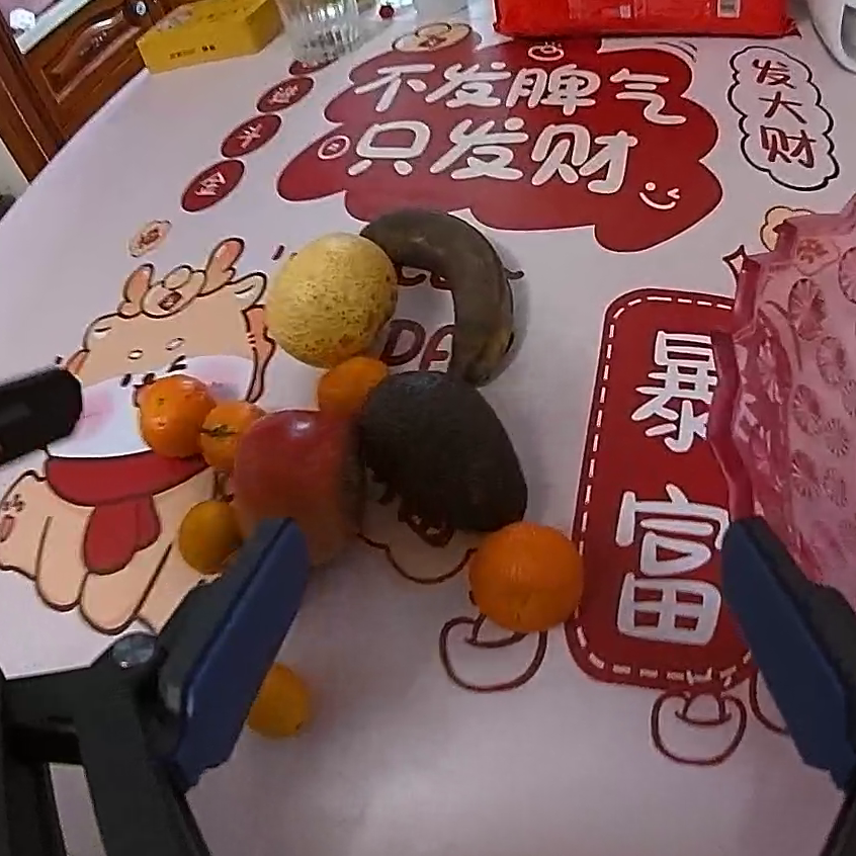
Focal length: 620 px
Question: Does nudging the dark rough-skinned avocado on its left side, as the camera sees it, move it farther or closer, relative to the red-and-yellow apple?
Answer: farther

Question: Would an on-camera flash light the lone mandarin at (x=525, y=577) less strongly than the blackened overripe banana?
Answer: no

Question: If the dark rough-skinned avocado tows the red-and-yellow apple behind it, which way is the pair heading in the image, right or left?
Answer: right

